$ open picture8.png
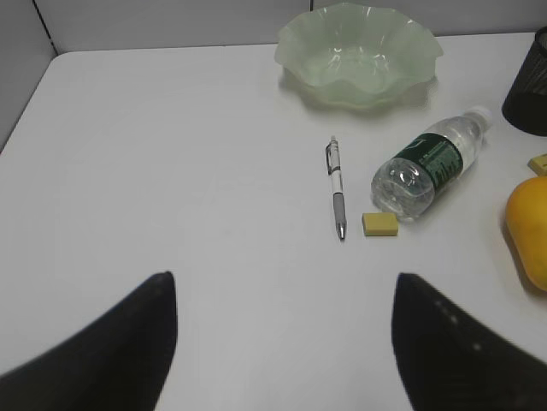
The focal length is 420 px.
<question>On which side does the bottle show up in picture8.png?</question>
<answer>right</answer>
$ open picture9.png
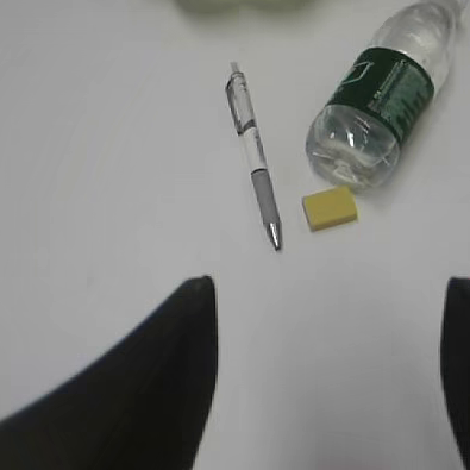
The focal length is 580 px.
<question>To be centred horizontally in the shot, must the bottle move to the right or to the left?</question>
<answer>left</answer>
